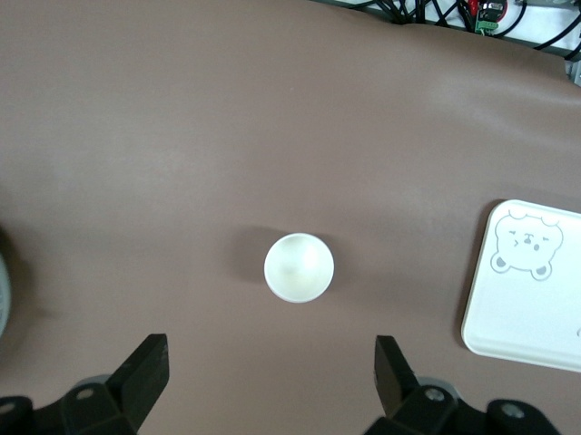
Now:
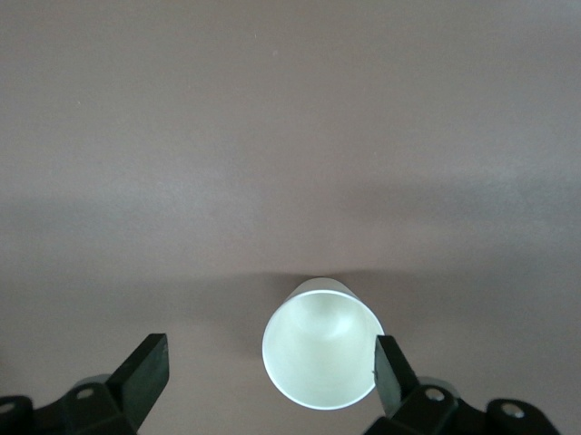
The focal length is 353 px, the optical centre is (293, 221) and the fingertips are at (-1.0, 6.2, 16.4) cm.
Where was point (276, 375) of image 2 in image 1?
[274, 282]
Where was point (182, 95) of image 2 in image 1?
[224, 102]
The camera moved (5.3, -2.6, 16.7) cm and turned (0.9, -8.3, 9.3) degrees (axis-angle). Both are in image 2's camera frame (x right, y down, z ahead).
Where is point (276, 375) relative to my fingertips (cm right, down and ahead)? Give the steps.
In image 1: (274, 282)
Lens distortion: small
Without the rotation = (274, 282) rotated by (-0.9, 8.3, -9.3) degrees = (336, 286)
Disparity in y = 286 − 375 = -89 px
Pixels from centre = 286 − 221 = 65 px
Depth = (focal length × move down − pixels from centre × move ahead) / disparity = (353 × (-2.6) − 65 × 16.7) / (-89) = (-917.8 − 1085.5) / (-89) = -2003.3 / (-89) = 22.5 cm
Right of the camera = (x − centre x) × depth / focal length = (276 − 293) × 22.5 / 353 = -1.1 cm
Down from the camera = (y − centre y) × depth / focal length = (375 − 221) × 22.5 / 353 = 9.8 cm
From the fingertips = (right, down, depth) − fingertips = (-1.1, 9.8, 22.5) − (-1.0, 6.2, 16.4) = (-0.1, 3.6, 6.1) cm
Would the fingertips close on that exact spot? no
